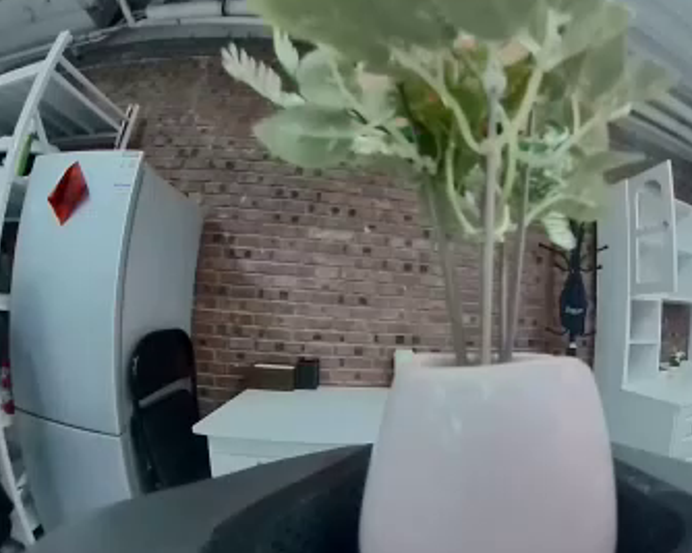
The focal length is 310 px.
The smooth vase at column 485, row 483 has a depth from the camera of 6 cm.
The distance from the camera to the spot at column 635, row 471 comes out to 5 cm.
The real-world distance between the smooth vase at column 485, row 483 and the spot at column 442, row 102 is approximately 11 cm.
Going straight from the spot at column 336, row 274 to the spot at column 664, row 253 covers 155 cm.
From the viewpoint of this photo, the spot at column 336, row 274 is 152 cm away.
